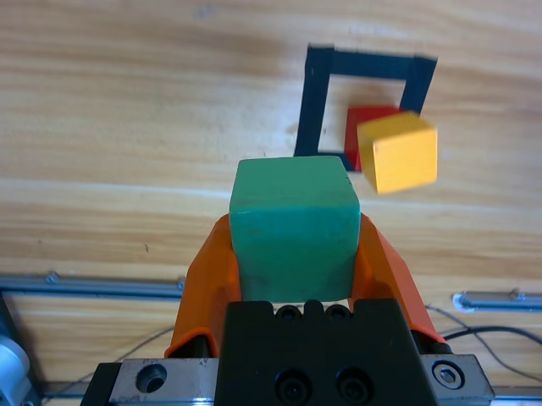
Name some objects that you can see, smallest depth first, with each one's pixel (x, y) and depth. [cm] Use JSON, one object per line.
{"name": "yellow cube", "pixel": [398, 151], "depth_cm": 21.0}
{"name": "red cube", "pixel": [356, 116], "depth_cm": 25.9}

